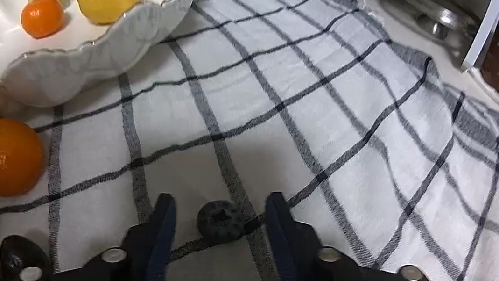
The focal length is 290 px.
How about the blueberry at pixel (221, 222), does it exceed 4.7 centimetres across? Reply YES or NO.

NO.

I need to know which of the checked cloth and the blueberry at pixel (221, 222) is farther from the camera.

The checked cloth.

